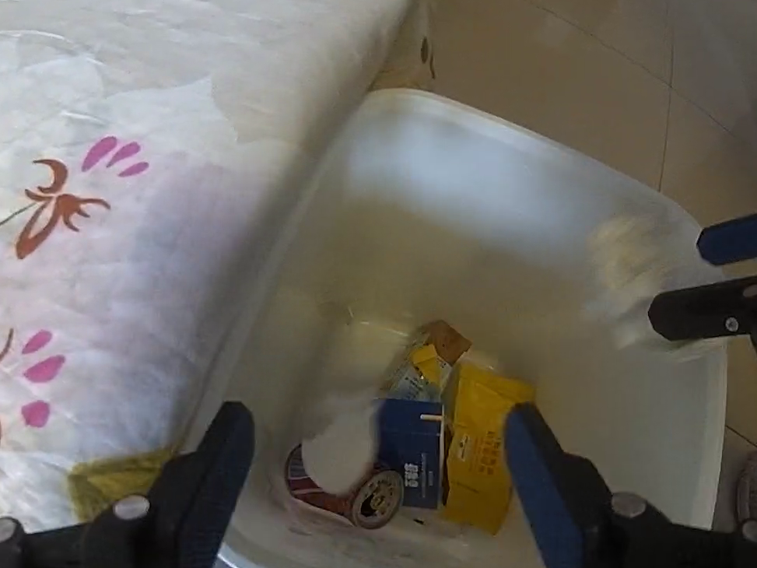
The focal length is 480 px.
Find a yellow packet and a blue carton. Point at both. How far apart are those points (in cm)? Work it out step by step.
Yellow packet: at (478, 478), depth ~ 34.3 cm
Blue carton: at (408, 426), depth ~ 32.6 cm
Offset in the image plane ~ 7.4 cm
Depth offset = 34.3 - 32.6 = 1.7 cm
Distance = sqrt(offset in the image plane**2 + depth offset**2) = sqrt(7.4**2 + 1.7**2) = 7.6 cm
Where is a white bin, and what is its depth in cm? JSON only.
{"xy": [435, 208], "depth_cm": 28.8}
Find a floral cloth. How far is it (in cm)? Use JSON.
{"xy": [29, 204], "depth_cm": 11.9}
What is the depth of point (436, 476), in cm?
33.3
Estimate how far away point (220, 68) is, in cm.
15.0
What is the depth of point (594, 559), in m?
0.07
